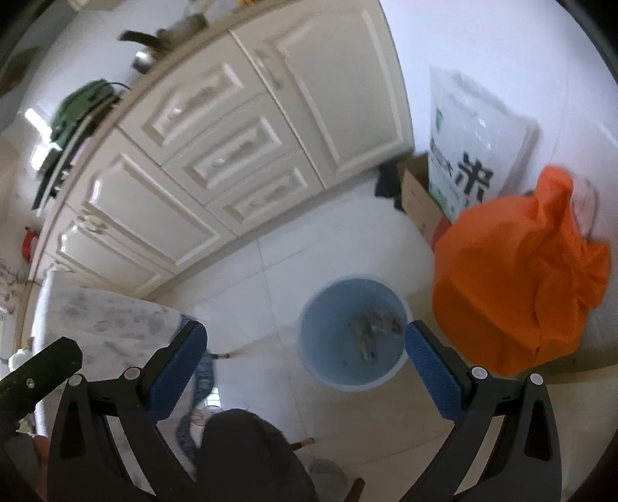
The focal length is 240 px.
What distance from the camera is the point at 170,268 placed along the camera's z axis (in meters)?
1.02

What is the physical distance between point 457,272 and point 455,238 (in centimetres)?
5.8

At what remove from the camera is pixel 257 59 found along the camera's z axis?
45.6 cm

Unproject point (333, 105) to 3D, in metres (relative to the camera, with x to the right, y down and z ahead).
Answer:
(0.091, -0.450, 0.624)

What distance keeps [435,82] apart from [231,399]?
45.07 inches

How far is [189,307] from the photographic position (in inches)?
41.54

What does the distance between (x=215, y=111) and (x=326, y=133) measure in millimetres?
354

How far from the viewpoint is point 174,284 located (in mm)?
1149

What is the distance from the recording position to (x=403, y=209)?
798 millimetres

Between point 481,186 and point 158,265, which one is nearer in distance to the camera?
point 481,186

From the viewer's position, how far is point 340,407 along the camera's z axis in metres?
0.60

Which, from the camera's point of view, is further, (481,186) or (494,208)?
(481,186)

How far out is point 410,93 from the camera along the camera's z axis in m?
0.59

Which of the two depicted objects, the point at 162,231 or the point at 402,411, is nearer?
the point at 402,411

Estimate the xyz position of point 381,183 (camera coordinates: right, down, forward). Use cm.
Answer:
(30.2, -27.2, 86.6)

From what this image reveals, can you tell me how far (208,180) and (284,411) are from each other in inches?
31.84

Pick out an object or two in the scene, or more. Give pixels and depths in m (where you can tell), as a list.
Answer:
- pale tiled floor (270,270): 0.935 m
- blue bucket (350,333): 0.642 m
- orange bag (513,285)
- white printed sack (475,135): 0.319 m
- cardboard box (418,204): 0.652 m

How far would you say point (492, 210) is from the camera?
30.1 centimetres
